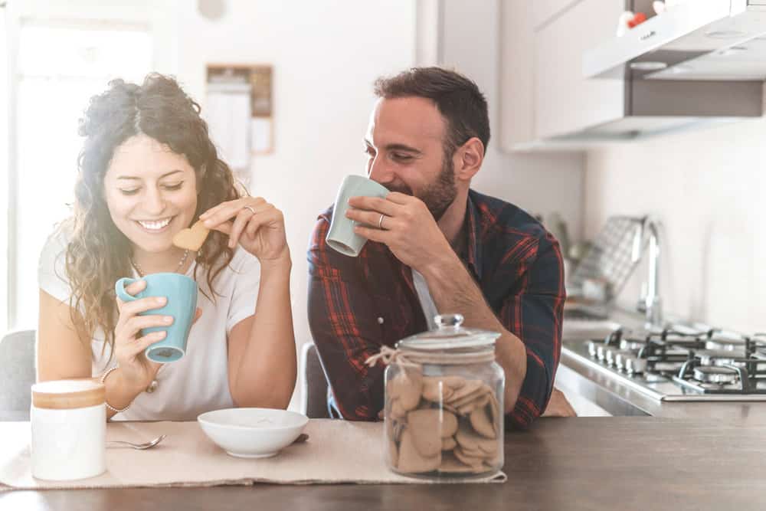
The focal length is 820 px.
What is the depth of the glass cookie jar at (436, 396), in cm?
96.8
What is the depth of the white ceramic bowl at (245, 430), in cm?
105.0
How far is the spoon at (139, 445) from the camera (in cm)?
111.7
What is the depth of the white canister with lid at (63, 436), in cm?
97.5
